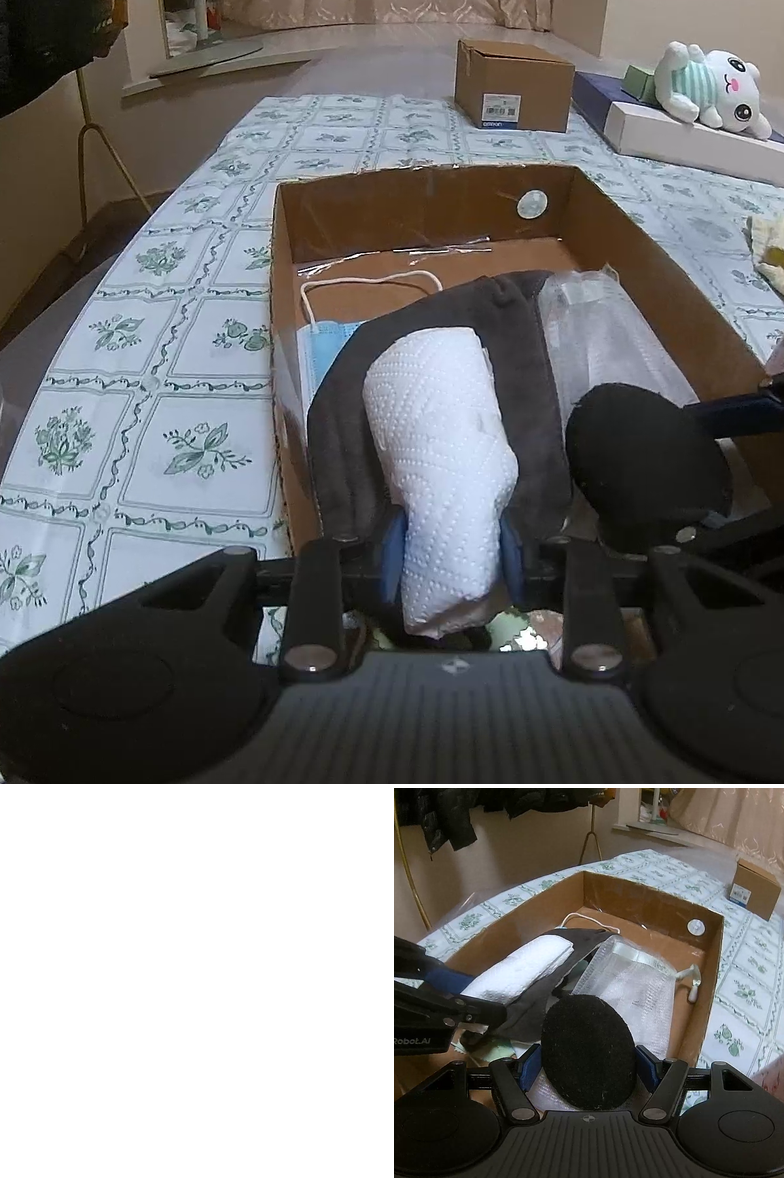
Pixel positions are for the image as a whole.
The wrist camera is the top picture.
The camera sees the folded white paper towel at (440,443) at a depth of 15.5 cm.
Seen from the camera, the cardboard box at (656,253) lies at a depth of 26.0 cm.
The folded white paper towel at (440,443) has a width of 4.2 cm.
